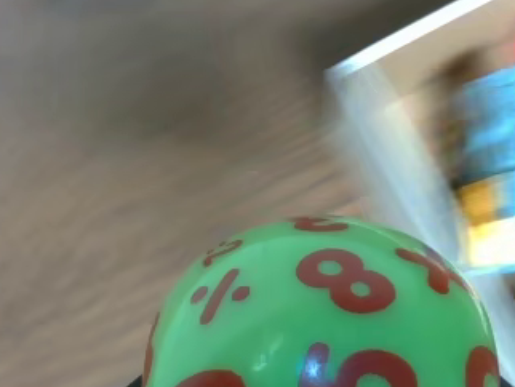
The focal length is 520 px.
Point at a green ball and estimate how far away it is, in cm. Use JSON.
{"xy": [320, 360], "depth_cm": 6.4}
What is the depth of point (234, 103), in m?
0.321
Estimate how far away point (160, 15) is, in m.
0.329
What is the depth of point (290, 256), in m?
0.076
